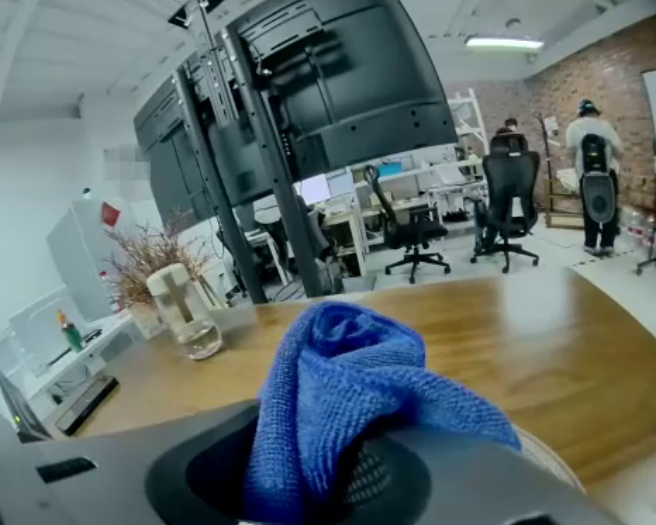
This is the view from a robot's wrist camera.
how far the cloth at 330,377 from pixel 241,328 -> ~333 millimetres
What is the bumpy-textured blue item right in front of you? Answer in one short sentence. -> It is a blue cloth.
Distance of pixel 241,328 from the lens? -> ~362 millimetres
i need the depth for pixel 258,372 -> ~237 millimetres
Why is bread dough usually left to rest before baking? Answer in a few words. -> So the yeast can make it rise
From this vantage point, how far off is the cloth at 330,377? -> ~81 millimetres
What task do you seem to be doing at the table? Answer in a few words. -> Holding or moving a cloth, perhaps to wipe the table
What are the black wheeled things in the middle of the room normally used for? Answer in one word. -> Sitting
